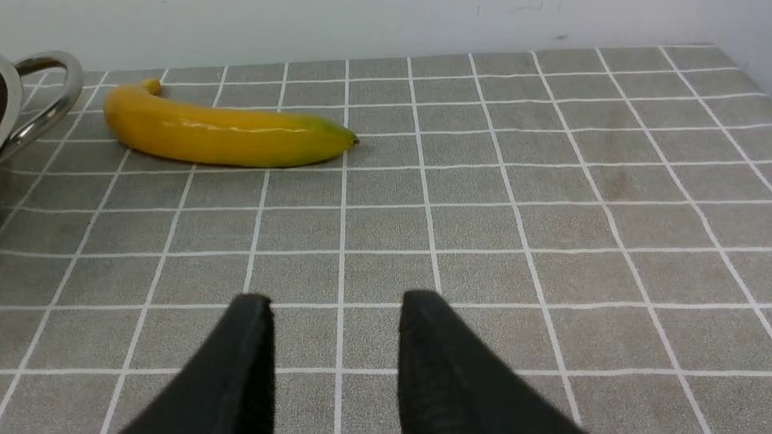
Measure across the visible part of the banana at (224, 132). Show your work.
True size ≈ 16.1 cm
Edge pixels: (104, 105), (332, 157)
Size in the image = √((332 − 104)² + (157 − 105)²) = 234 px
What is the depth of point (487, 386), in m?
0.09
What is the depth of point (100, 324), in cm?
34.8
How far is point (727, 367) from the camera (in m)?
0.31
